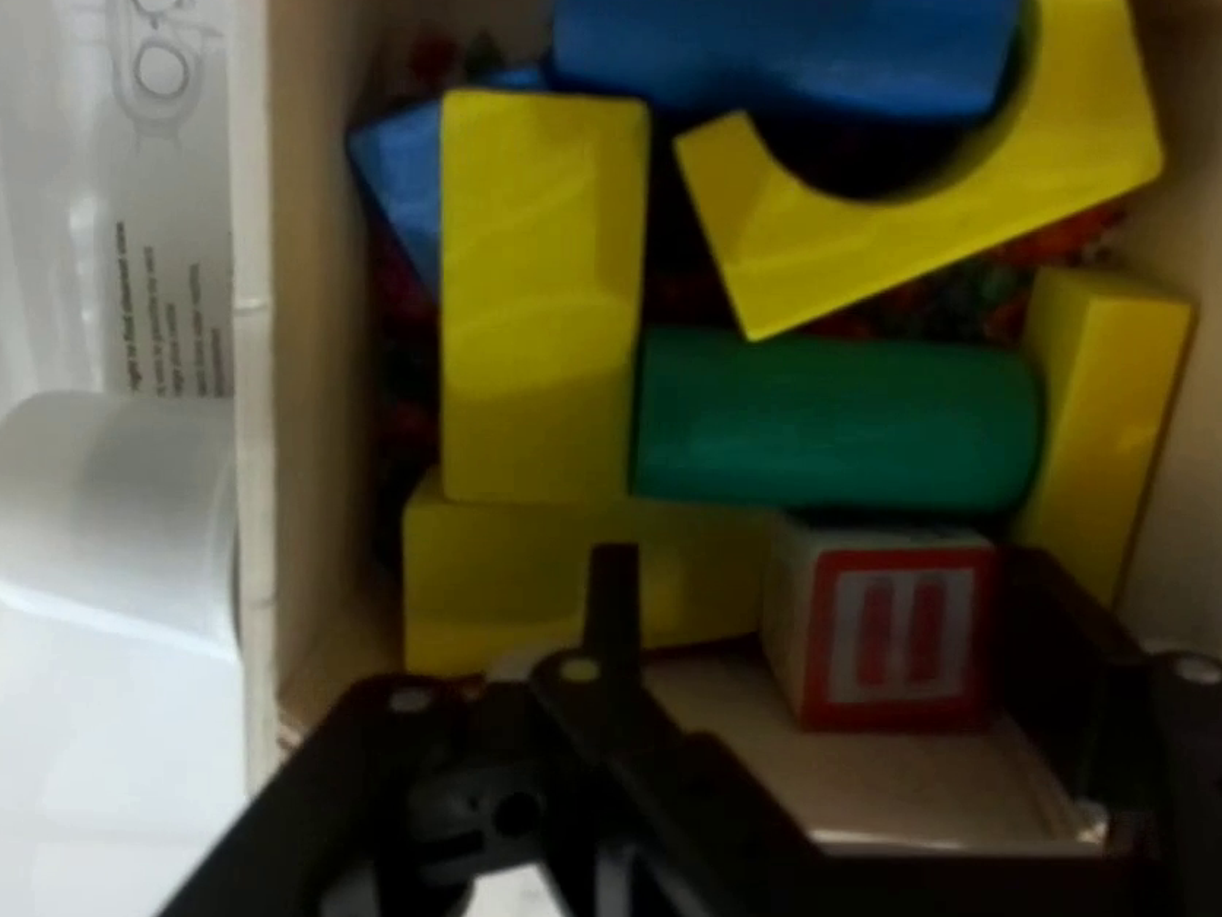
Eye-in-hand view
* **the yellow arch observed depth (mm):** 146
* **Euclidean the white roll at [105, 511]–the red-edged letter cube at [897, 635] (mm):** 120
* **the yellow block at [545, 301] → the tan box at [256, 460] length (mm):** 45
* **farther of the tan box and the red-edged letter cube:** red-edged letter cube
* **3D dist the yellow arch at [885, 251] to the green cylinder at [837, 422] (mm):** 25
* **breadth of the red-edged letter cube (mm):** 34
